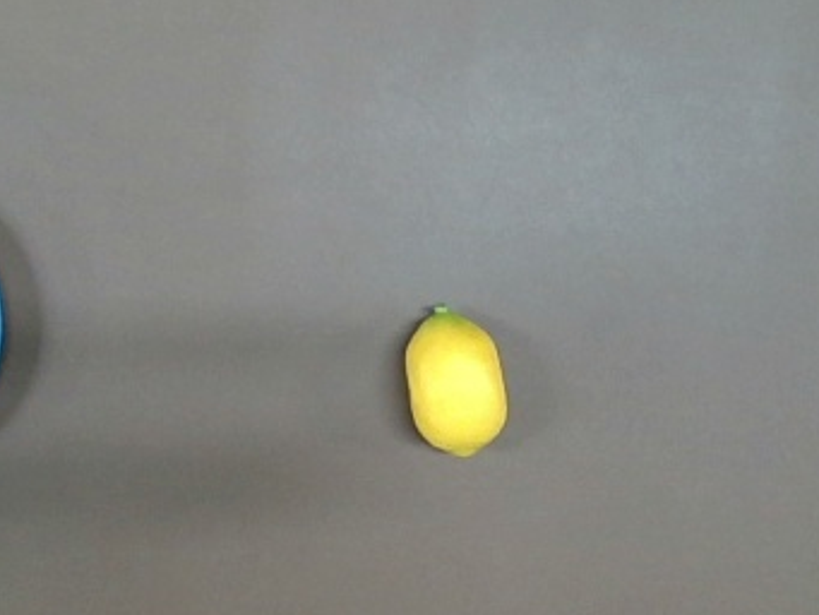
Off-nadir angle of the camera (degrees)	6
